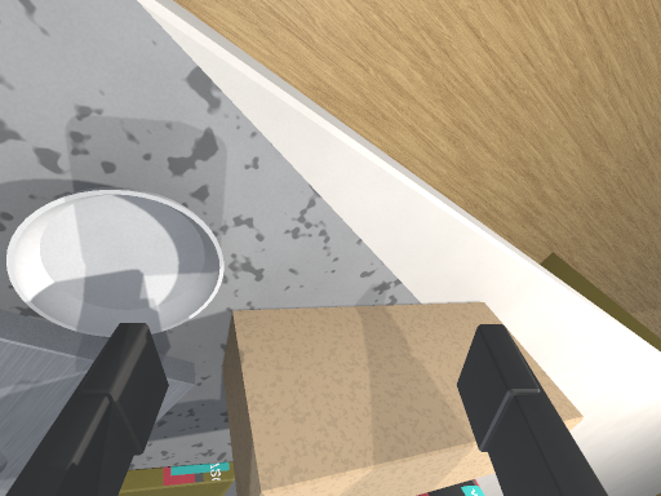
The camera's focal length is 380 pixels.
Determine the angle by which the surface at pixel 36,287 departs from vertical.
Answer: 31 degrees
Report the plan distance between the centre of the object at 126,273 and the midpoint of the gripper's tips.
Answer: 48 millimeters
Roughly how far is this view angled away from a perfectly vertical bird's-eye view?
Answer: 42 degrees
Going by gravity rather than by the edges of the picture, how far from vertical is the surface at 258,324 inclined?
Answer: 0 degrees
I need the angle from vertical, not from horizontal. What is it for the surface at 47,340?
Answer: 0 degrees
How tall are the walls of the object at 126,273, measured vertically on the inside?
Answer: 7 millimeters
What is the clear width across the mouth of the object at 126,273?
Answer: 51 millimeters
